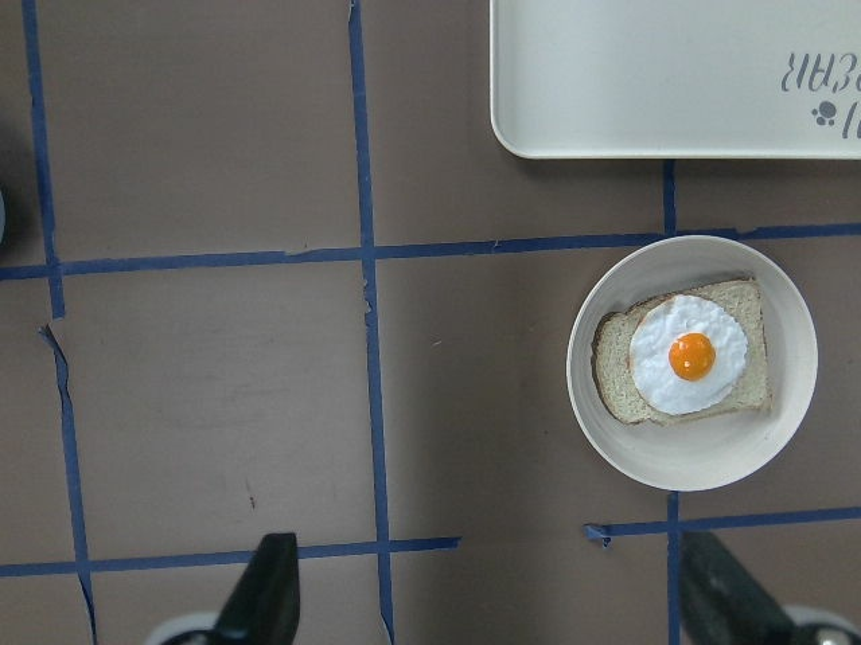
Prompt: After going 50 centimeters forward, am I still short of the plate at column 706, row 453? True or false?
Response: False

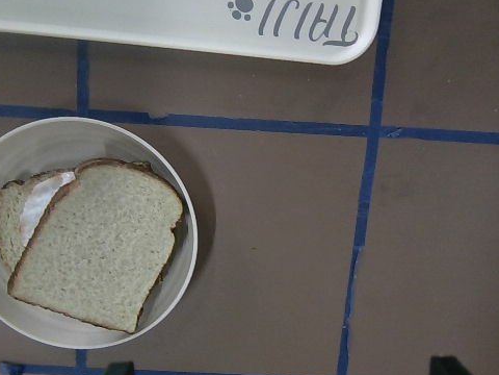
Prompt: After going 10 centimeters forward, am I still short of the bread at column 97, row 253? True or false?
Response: True

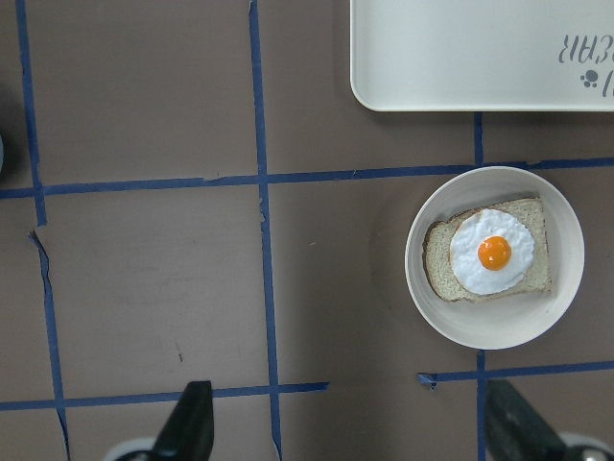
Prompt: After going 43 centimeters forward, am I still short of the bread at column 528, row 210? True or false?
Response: False

